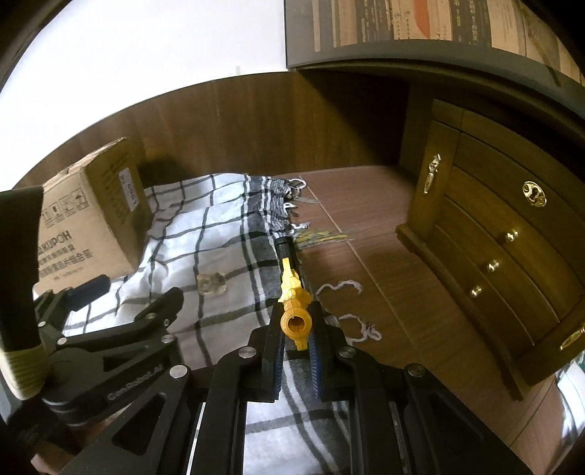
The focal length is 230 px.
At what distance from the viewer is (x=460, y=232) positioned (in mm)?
185

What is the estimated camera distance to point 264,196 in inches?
12.91

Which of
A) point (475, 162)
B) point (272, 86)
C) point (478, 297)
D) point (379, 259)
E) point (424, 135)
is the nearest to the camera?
point (475, 162)

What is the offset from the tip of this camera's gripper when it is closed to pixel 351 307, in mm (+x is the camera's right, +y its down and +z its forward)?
(54, 19, 86)

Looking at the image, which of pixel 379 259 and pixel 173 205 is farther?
pixel 173 205

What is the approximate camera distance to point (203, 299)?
0.207 metres

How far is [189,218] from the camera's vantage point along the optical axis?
295mm

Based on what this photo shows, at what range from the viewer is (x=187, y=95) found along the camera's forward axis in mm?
277

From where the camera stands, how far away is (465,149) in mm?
149

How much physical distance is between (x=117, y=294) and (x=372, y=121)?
53.9 cm

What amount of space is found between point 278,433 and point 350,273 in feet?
0.588

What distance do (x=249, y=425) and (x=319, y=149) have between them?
1.484ft

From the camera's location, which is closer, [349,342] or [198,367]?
[198,367]

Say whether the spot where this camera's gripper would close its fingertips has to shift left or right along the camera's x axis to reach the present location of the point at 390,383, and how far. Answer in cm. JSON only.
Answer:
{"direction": "right", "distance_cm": 2.9}

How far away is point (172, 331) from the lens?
0.593ft

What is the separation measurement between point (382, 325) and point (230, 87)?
407 millimetres

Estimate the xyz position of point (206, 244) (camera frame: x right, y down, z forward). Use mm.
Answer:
(-109, -8, 261)

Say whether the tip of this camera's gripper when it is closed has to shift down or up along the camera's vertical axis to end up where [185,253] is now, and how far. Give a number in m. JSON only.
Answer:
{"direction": "up", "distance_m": 0.034}

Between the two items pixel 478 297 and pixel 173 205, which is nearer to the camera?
pixel 478 297

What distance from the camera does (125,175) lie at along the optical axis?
0.748 feet

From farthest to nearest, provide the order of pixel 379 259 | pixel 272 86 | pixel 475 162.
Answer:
pixel 272 86 > pixel 379 259 > pixel 475 162

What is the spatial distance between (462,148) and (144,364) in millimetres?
280

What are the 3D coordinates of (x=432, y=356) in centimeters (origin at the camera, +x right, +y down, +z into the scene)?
(12.9, 9.9, 16.7)

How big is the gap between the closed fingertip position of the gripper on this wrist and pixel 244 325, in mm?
77

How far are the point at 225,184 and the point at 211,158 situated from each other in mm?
67

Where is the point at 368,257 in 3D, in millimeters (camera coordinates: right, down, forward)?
(88, 7, 265)

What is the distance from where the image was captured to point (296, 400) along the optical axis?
138 millimetres
